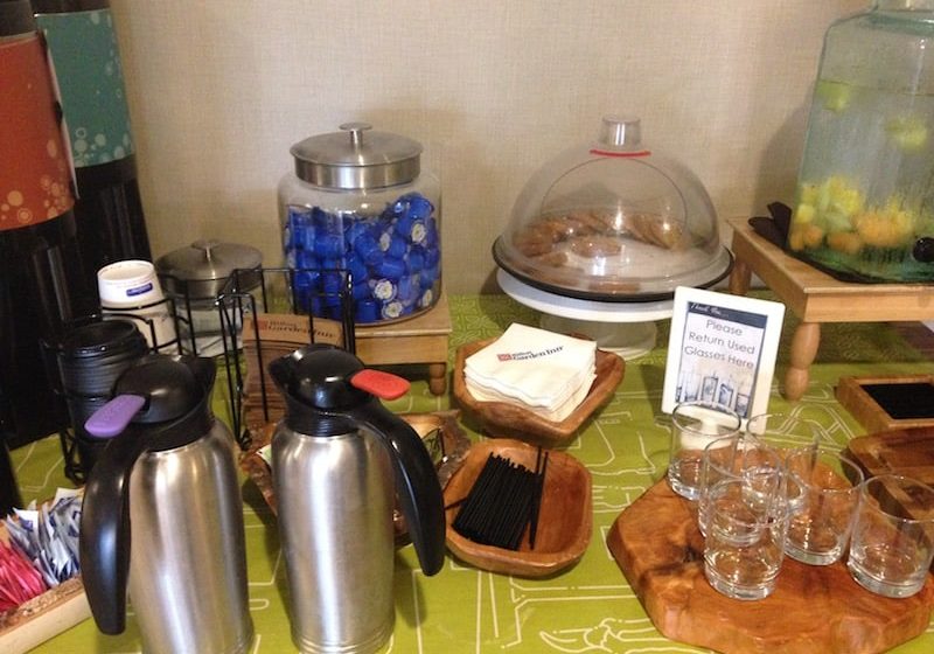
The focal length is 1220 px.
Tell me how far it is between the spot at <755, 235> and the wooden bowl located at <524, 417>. 0.44 m
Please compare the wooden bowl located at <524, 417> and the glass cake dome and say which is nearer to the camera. The wooden bowl
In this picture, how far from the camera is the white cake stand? 1.52 m
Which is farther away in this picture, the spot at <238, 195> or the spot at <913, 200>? The spot at <238, 195>
